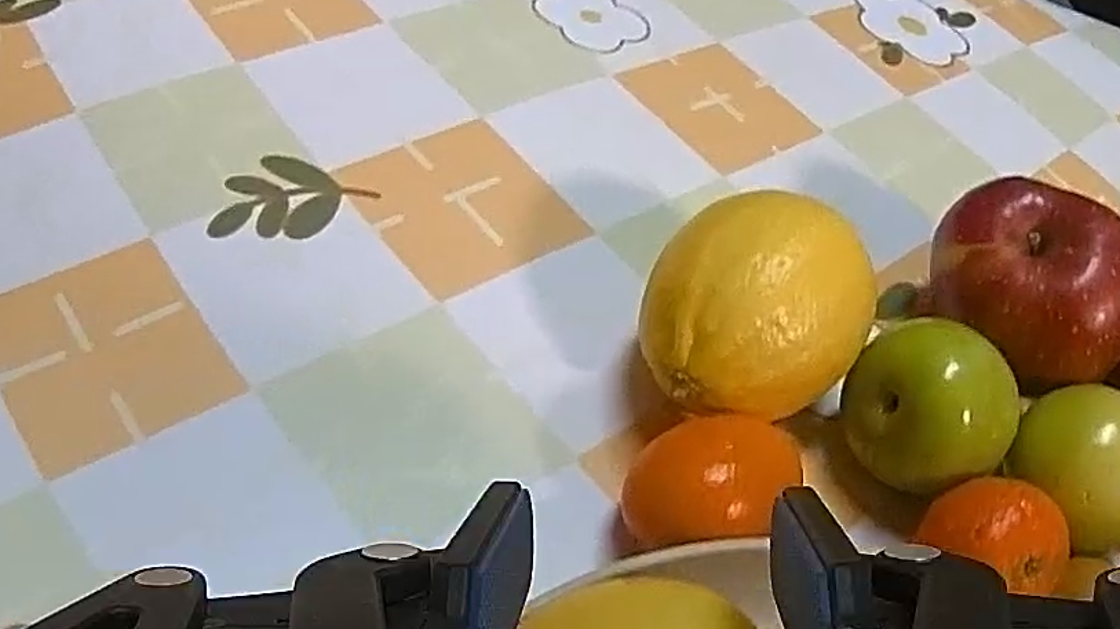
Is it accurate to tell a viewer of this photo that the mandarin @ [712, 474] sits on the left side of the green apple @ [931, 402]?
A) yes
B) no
A
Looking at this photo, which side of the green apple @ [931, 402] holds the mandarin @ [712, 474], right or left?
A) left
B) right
A
